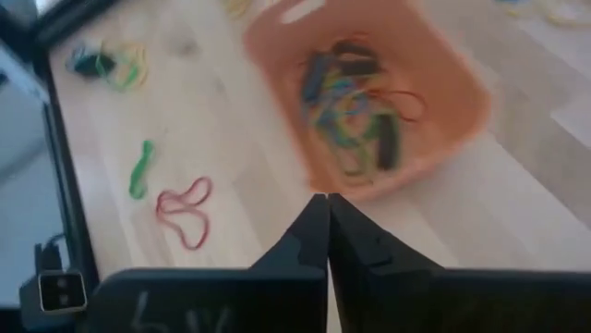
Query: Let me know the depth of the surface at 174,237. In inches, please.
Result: About 12.8 inches.
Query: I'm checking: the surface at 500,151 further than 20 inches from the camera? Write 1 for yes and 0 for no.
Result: 0
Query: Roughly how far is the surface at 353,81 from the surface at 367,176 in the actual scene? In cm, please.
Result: Around 10.3 centimeters, point to point.
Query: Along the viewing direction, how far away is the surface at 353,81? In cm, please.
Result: Looks like 31.4 centimeters.
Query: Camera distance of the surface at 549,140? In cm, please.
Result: Close to 25.6 centimeters.
